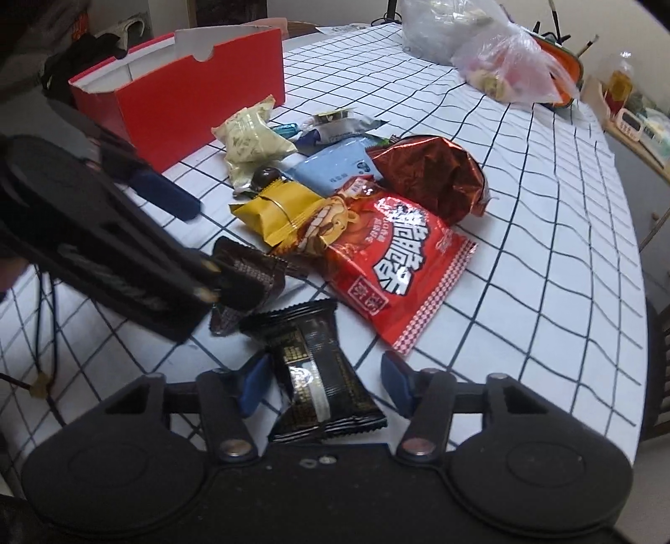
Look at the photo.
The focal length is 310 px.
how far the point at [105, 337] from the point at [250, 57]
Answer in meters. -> around 0.311 m
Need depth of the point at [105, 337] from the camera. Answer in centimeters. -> around 17.5 cm
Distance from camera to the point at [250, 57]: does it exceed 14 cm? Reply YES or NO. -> YES
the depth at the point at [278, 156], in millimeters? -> around 256 mm
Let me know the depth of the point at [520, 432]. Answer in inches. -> around 2.1 in
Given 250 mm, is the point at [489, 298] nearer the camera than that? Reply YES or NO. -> YES
